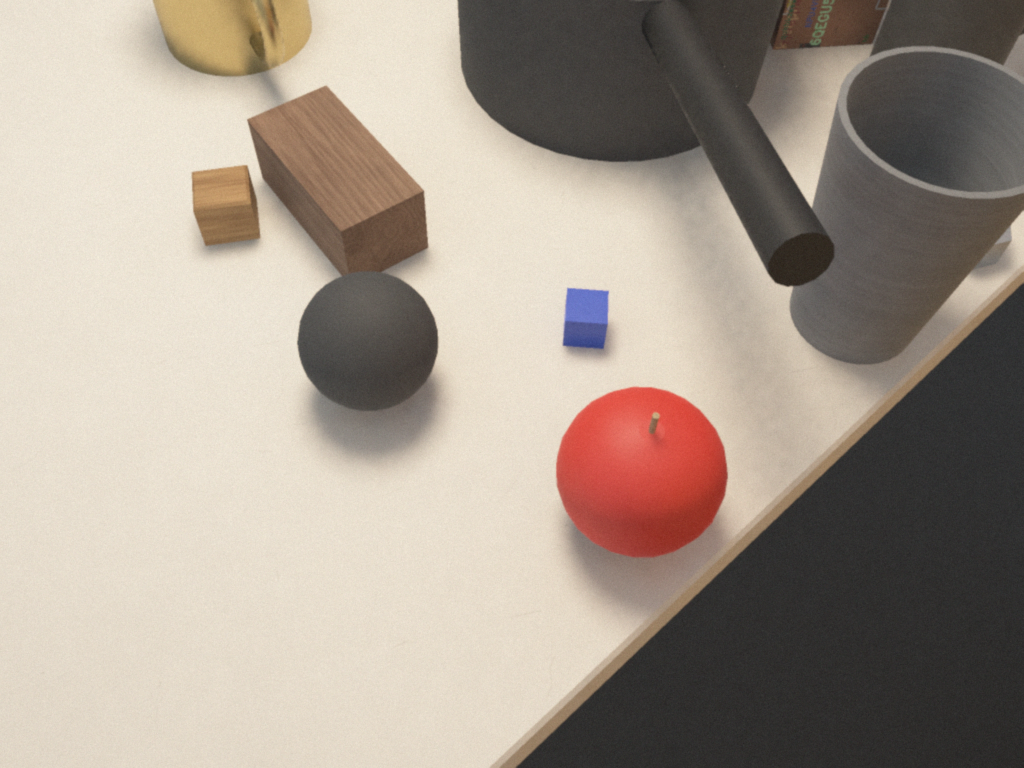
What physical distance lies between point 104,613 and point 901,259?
323mm

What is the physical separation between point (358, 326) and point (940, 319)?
0.870ft

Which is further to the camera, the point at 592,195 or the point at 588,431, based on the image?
the point at 592,195

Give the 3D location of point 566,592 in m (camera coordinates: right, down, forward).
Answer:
(0.021, 0.079, 0.366)

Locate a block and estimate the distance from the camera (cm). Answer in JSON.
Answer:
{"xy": [340, 183], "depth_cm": 43.1}

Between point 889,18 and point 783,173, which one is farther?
point 889,18

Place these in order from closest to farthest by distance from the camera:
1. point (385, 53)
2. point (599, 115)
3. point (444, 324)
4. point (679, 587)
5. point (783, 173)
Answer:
1. point (783, 173)
2. point (679, 587)
3. point (444, 324)
4. point (599, 115)
5. point (385, 53)

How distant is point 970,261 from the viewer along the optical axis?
14.33 inches

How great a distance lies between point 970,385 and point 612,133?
3.613ft

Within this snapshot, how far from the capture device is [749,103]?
0.522 metres

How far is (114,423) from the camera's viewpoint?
0.403 m

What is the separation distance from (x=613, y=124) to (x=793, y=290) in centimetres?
12.1

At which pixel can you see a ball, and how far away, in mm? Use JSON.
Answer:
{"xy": [367, 341], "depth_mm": 366}

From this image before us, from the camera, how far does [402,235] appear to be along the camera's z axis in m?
0.442

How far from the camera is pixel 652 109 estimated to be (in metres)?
0.467

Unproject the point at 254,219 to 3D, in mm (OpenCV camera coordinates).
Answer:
(-119, -76, 449)

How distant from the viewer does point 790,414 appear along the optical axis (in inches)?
16.25

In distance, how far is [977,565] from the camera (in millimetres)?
1235

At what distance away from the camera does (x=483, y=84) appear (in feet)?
1.640
